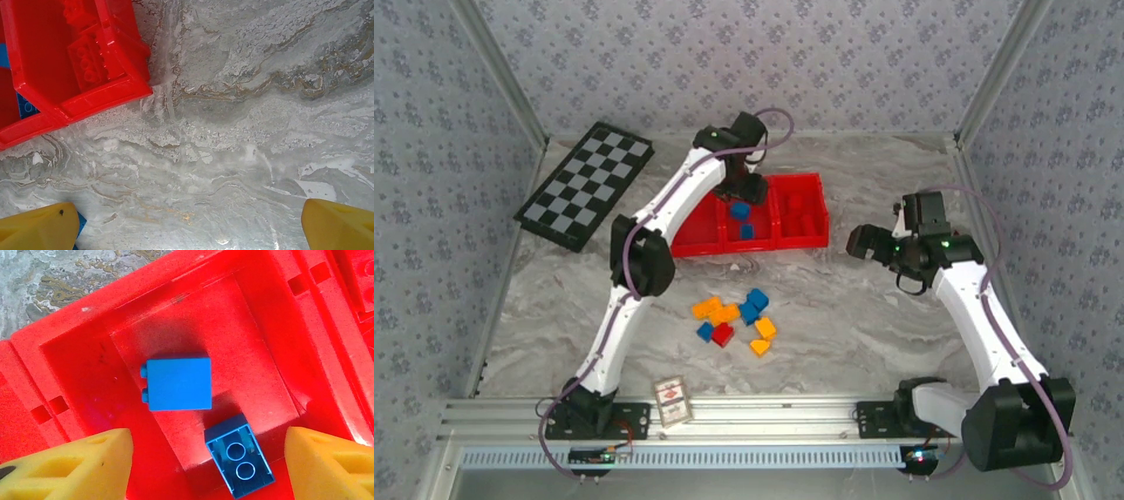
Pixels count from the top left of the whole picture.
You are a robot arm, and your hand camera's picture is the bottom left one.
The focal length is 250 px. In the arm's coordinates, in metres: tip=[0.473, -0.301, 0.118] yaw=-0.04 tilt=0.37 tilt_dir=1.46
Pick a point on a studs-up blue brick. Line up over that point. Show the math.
Studs-up blue brick: at (239, 462)
Spot straight below the gripper: (205, 399)
Error right in the picture ≈ 0.023 m
Error up in the picture ≈ -0.049 m
Picture right, in the arm's axes = (cos(yaw), sin(yaw)) = (cos(-0.04), sin(-0.04)) = (0.999, -0.040)
Picture up, in the arm's axes = (-sin(yaw), cos(yaw)) = (0.040, 0.999)
Move = error right × picture right + error up × picture up = 0.023 × (0.999, -0.040) + (-0.049) × (0.040, 0.999) = (0.021, -0.050) m
Target = tip + move = (0.473, -0.301) + (0.021, -0.050) = (0.494, -0.351) m
Distance to move = √(0.021² + (-0.050)²) = 0.054 m
Already lined up (within 0.02 m)? 0.054 ≥ 0.02, so no
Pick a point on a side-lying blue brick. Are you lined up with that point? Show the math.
Side-lying blue brick: at (178, 384)
Spot straight below the gripper: (205, 399)
Error right in the picture ≈ -0.016 m
Error up in the picture ≈ 0.010 m
Picture right, in the arm's axes = (cos(yaw), sin(yaw)) = (cos(-0.04), sin(-0.04)) = (0.999, -0.040)
Picture up, in the arm's axes = (-sin(yaw), cos(yaw)) = (0.040, 0.999)
Move = error right × picture right + error up × picture up = -0.016 × (0.999, -0.040) + 0.010 × (0.040, 0.999) = (-0.016, 0.011) m
Target = tip + move = (0.473, -0.301) + (-0.016, 0.011) = (0.457, -0.290) m
Distance to move = √((-0.016)² + 0.011²) = 0.019 m
Lined up (within 0.02 m)? 0.019 < 0.02, so yes
